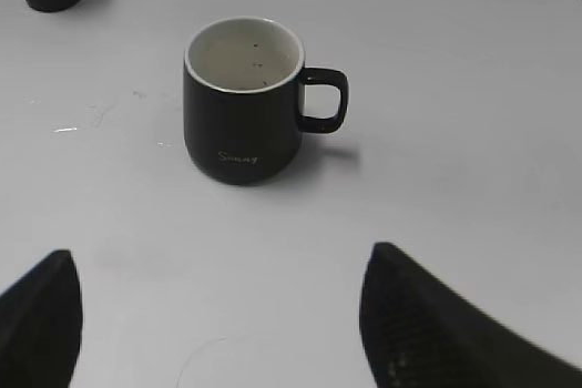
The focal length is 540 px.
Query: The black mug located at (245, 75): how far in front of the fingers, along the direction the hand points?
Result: 12.2 in
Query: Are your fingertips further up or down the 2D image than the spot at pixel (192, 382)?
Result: Up
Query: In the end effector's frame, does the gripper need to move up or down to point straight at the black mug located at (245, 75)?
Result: Down
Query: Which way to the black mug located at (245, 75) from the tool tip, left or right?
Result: Right
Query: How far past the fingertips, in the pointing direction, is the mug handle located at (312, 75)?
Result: 9.7 in
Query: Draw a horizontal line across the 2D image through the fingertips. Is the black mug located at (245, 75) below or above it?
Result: Above
